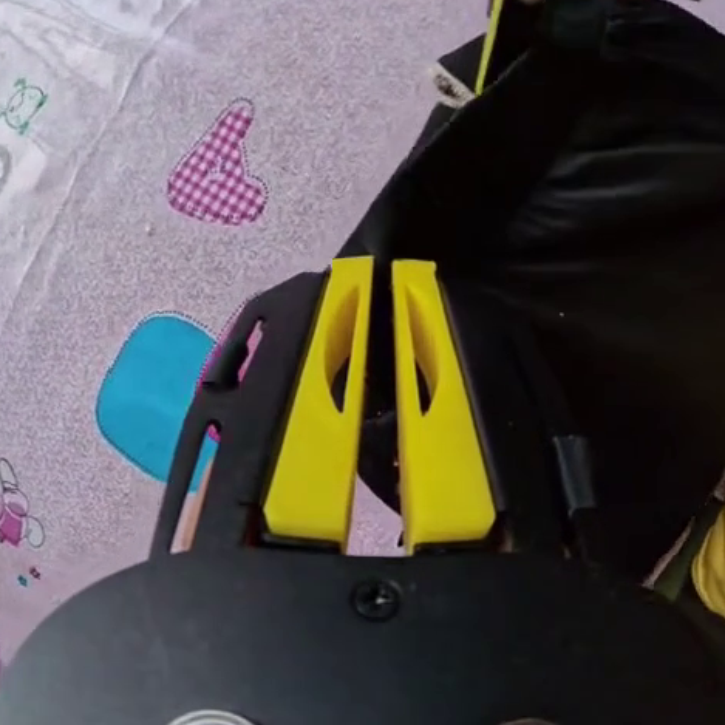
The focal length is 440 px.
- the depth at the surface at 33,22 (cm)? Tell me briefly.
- Relative to the camera, the surface at 33,22 sits at a depth of 33.4 centimeters.
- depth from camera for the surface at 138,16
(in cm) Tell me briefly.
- The surface at 138,16 has a depth from the camera of 34.1 centimeters.
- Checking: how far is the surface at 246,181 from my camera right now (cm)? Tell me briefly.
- The distance between the lens and the surface at 246,181 is 37.4 centimeters.
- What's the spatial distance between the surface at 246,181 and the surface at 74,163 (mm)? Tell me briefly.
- Straight-line distance, the surface at 246,181 to the surface at 74,163: 198 millimeters.
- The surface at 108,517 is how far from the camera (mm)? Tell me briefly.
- The surface at 108,517 sits 416 millimeters from the camera.
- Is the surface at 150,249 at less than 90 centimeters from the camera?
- yes
